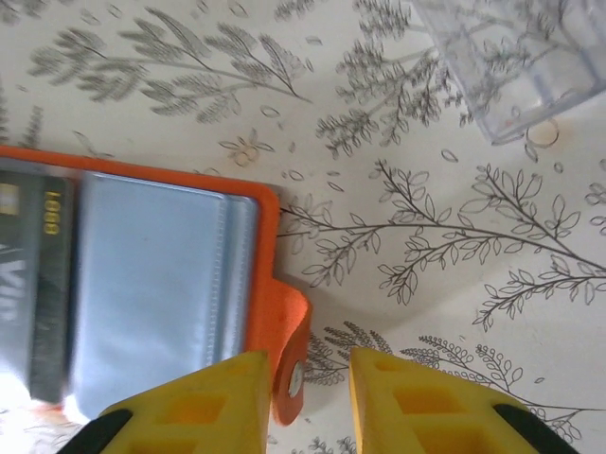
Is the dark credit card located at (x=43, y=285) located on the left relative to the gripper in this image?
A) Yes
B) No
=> A)
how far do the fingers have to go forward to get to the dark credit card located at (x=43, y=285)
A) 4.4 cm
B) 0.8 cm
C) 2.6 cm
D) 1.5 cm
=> A)
